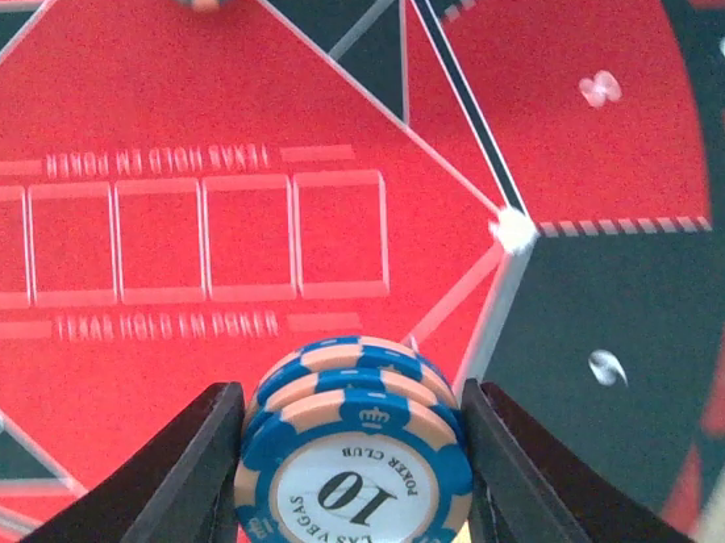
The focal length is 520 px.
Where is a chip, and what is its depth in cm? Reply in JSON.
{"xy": [350, 464], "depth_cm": 8.3}
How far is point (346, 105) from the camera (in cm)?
20.1
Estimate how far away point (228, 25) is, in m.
0.202
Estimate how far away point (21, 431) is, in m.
0.212
